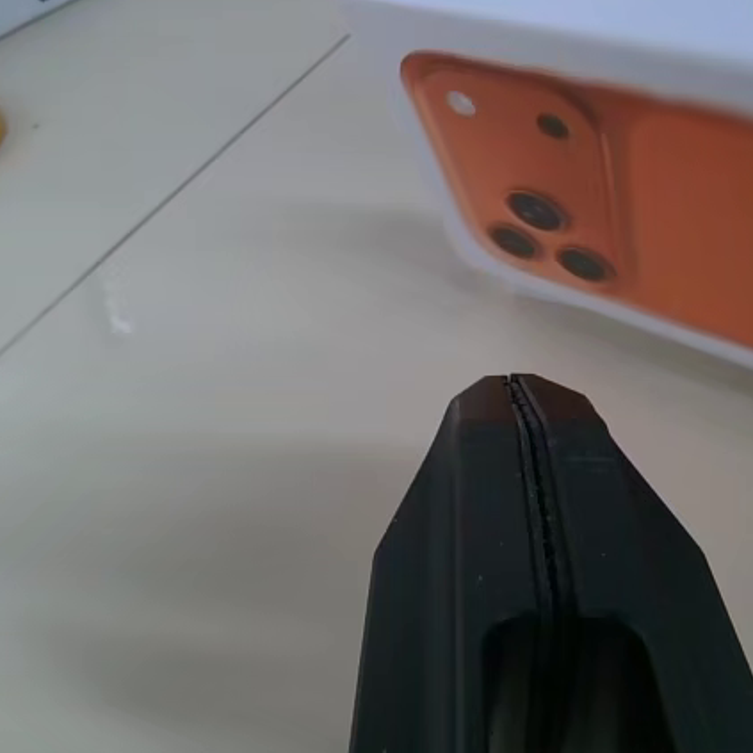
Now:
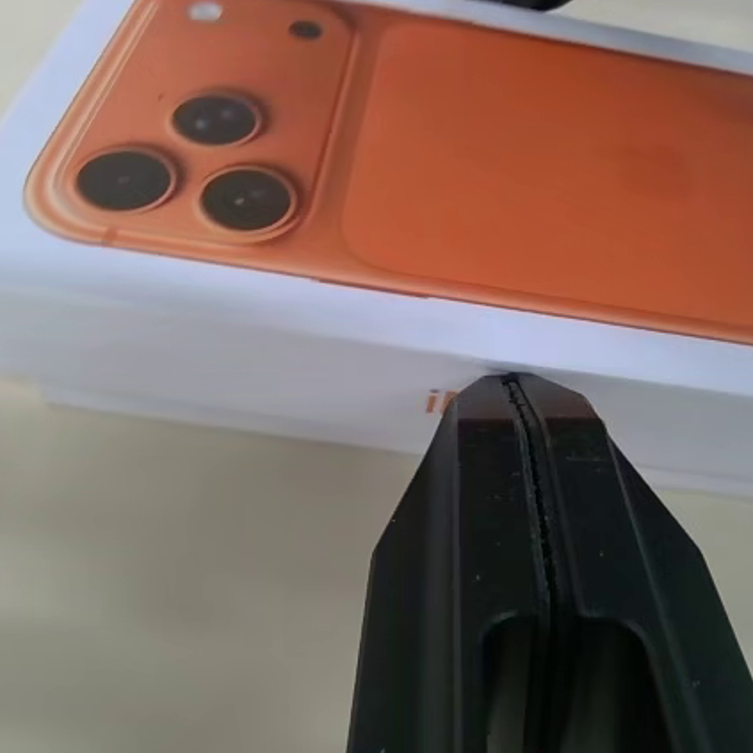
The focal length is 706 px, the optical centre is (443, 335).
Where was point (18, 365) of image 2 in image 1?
[477, 296]
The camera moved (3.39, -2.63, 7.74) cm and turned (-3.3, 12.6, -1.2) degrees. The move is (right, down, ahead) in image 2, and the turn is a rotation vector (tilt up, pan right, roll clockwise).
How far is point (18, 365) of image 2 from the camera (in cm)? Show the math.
Match in image 1: (477, 296)
Lens distortion: small
Corrected for the turn = (477, 296) rotated by (3.3, -12.6, 1.2) degrees = (322, 253)
Parallax in x = 322 − 18 = 304 px
Pixels from centre = 322 − 443 = -121 px
Depth = (focal length × move right − pixels from centre × move ahead) ÷ parallax = (706 × 3.39 − (-121) × 7.74) ÷ 304 = (2393.34 − (-936.54)) ÷ 304 = 3329.88 ÷ 304 = 11.0 cm
